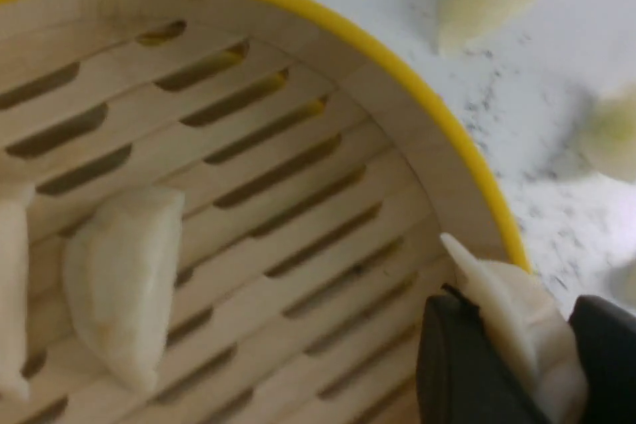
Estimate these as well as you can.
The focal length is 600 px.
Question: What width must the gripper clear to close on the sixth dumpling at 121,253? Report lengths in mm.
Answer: It measures about 33 millimetres.

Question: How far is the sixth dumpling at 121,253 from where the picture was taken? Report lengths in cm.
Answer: 17.2 centimetres, roughly.

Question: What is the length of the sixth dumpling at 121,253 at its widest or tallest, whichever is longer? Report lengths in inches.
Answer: around 2.1 inches

